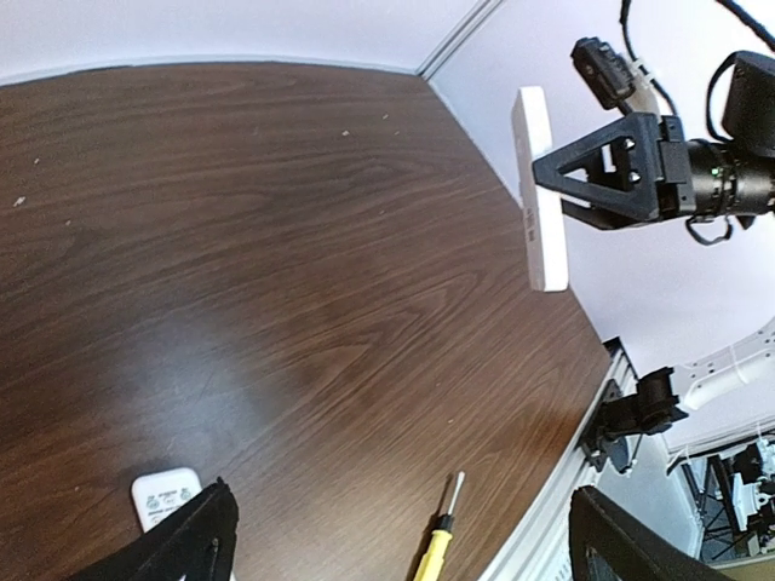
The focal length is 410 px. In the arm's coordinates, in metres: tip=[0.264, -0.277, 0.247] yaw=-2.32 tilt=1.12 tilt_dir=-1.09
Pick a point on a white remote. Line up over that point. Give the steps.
White remote: at (160, 493)
Going straight down, the gripper lands at: (221, 518)
Offset right in the picture ≈ -0.049 m
Offset up in the picture ≈ 0.009 m
Picture right, in the arm's axes = (cos(yaw), sin(yaw)) = (cos(-2.32), sin(-2.32)) = (-0.681, -0.732)
Picture up, in the arm's axes = (-sin(yaw), cos(yaw)) = (0.732, -0.681)
Move = offset right · picture right + offset up · picture up = -0.049 · (-0.681, -0.732) + 0.009 · (0.732, -0.681) = (0.040, 0.030) m
Goal = tip + move = (0.264, -0.277) + (0.040, 0.030) = (0.304, -0.247) m
Length of the move = √(0.040² + 0.030²) = 0.050 m
Lined up before the move (within 0.02 m)? 0.050 ≥ 0.02, so no
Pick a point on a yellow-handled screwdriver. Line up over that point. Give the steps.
Yellow-handled screwdriver: at (429, 565)
Going straight down, the gripper lands at: (221, 518)
Offset right in the picture ≈ 0.184 m
Offset up in the picture ≈ -0.029 m
Picture right, in the arm's axes = (cos(yaw), sin(yaw)) = (cos(-2.32), sin(-2.32)) = (-0.681, -0.732)
Picture up, in the arm's axes = (-sin(yaw), cos(yaw)) = (0.732, -0.681)
Move = offset right · picture right + offset up · picture up = 0.184 · (-0.681, -0.732) + (-0.029) · (0.732, -0.681) = (-0.147, -0.115) m
Goal = tip + move = (0.264, -0.277) + (-0.147, -0.115) = (0.117, -0.392) m
Length of the move = √((-0.147)² + (-0.115)²) = 0.187 m
Lined up before the move (within 0.02 m)? 0.187 ≥ 0.02, so no
